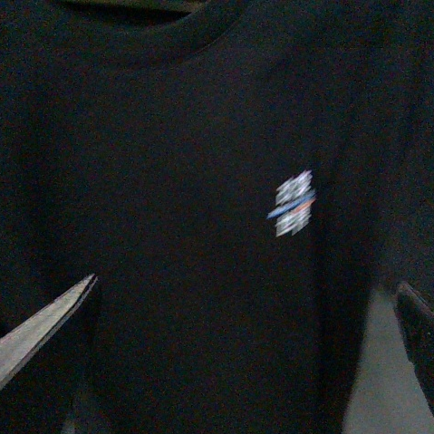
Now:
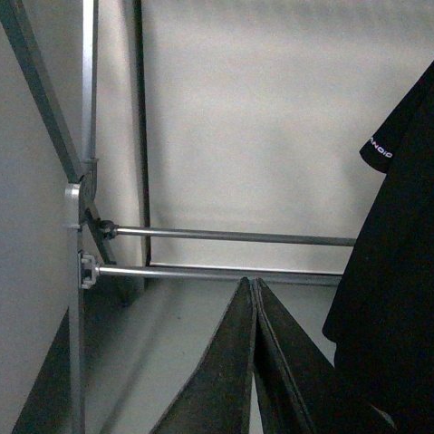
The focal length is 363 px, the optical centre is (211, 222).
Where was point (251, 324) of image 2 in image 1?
on the gripper
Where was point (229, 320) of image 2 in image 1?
on the gripper
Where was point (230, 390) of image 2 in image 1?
on the gripper
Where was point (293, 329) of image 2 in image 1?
on the gripper
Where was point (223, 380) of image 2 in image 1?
on the gripper
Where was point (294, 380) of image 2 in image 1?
on the gripper
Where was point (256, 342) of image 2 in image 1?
on the gripper
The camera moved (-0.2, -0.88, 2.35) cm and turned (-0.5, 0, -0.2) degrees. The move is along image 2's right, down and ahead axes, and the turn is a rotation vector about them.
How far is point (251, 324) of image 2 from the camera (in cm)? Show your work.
Match in image 1: it moves with the camera, so can't triangulate
Depth by eye ~ 8.0 cm
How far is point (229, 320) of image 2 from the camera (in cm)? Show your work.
Match in image 1: it moves with the camera, so can't triangulate
Depth by eye ~ 8.1 cm
